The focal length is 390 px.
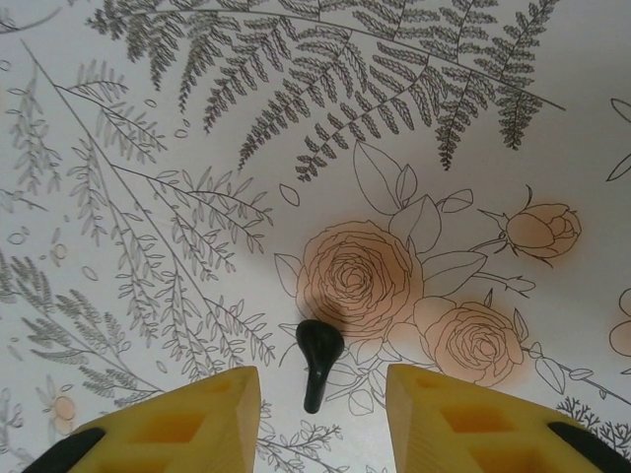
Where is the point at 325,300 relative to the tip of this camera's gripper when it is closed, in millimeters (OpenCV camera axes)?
(1, -14, 36)

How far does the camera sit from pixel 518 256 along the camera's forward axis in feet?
0.371

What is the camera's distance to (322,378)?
0.123 m

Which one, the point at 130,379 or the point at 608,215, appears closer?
the point at 608,215

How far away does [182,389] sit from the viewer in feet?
0.255

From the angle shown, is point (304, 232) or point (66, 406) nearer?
point (304, 232)

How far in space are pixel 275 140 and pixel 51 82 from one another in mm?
98

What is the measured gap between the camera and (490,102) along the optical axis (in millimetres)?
112

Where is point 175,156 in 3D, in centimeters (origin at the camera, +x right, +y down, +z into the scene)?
(-5.2, -2.9, 13.9)

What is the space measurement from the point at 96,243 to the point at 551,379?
167 millimetres

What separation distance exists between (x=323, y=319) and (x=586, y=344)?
78mm

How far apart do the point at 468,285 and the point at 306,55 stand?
0.089m

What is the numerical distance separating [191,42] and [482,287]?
127 mm

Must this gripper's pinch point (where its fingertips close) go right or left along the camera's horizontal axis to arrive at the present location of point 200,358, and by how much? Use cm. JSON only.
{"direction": "left", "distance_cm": 4.5}

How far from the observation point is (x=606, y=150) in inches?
4.14

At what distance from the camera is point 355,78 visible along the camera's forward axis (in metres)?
0.121

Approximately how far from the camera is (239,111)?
0.431 feet

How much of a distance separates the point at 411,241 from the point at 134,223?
0.102 metres

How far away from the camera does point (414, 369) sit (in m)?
0.090

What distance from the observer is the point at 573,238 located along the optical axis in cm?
10.9

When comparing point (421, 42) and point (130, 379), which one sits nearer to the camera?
point (421, 42)

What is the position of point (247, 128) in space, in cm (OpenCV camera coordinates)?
(-2.4, -3.7, 13.1)

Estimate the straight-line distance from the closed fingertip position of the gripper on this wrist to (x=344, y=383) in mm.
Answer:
40

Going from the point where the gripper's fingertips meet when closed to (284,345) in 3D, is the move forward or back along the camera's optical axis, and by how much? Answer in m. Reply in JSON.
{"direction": "forward", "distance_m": 0.041}

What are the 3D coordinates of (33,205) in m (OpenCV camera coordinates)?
(-0.118, -0.013, 0.158)
